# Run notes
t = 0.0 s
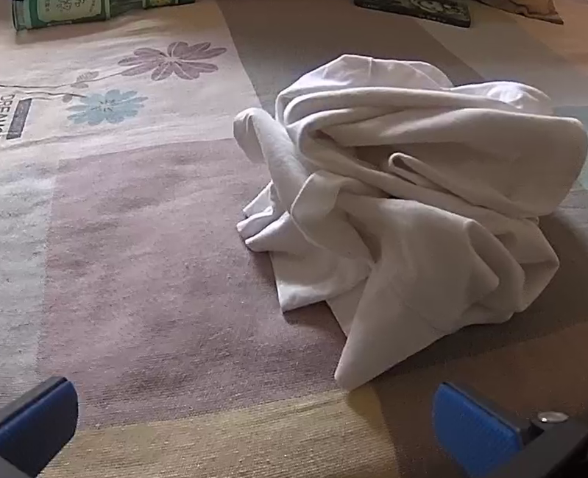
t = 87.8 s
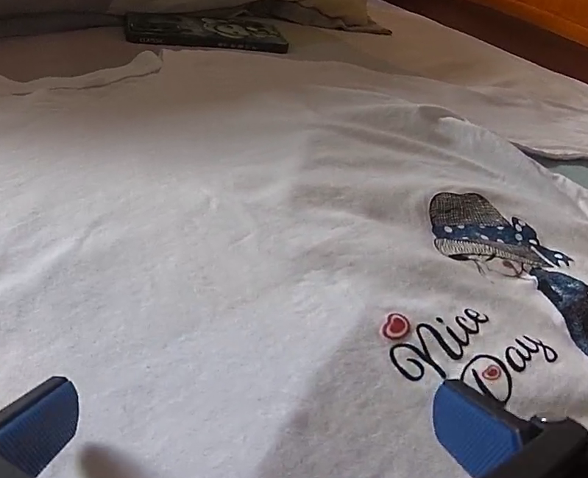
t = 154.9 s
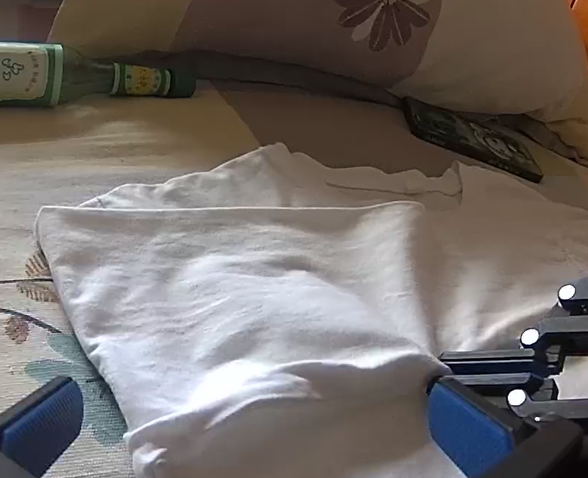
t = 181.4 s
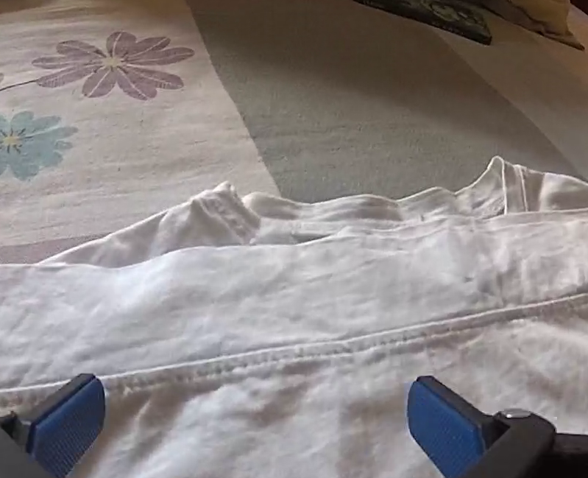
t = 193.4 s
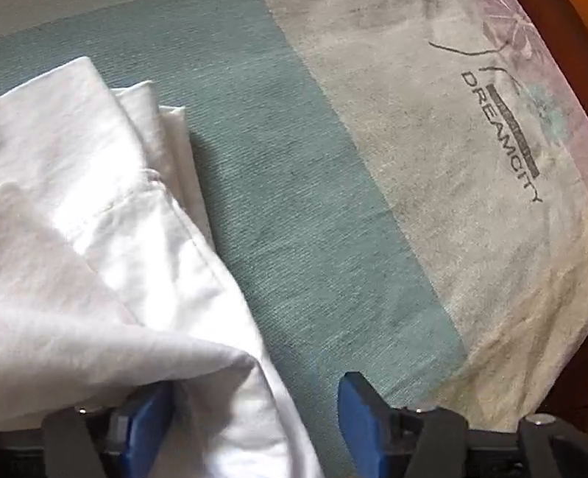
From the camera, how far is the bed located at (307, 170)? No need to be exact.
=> ~0.26 m
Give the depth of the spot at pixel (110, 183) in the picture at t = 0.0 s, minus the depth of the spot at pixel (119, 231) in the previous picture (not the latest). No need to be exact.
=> 0.15 m
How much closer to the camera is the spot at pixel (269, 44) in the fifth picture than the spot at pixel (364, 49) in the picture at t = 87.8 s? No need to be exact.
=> 0.30 m
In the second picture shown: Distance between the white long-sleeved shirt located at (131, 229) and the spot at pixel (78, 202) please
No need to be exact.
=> ~0.03 m
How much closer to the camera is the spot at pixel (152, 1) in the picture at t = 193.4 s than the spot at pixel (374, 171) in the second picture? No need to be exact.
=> 0.07 m
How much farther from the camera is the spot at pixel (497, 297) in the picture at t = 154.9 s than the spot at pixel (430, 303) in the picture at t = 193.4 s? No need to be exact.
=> 0.05 m
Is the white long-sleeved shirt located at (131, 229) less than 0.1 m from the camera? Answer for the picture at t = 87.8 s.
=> nope
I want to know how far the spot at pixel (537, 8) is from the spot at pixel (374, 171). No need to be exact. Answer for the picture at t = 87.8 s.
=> ~0.60 m
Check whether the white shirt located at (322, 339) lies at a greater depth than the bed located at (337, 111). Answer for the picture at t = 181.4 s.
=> nope
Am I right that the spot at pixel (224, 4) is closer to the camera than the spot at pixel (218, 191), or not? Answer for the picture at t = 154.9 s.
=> nope
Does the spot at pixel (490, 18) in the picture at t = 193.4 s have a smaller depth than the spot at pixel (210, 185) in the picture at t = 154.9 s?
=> nope
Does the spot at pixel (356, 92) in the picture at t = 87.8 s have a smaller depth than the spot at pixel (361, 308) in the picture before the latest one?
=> nope
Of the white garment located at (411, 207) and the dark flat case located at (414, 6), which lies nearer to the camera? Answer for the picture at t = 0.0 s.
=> the white garment
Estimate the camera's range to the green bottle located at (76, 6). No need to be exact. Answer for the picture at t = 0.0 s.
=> ~0.62 m
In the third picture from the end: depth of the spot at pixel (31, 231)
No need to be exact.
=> ~0.27 m
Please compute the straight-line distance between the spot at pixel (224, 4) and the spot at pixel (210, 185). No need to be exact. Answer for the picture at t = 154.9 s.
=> ~0.20 m
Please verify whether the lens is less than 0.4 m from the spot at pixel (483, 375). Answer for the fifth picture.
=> yep
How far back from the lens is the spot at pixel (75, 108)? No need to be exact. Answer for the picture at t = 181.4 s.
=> ~0.31 m
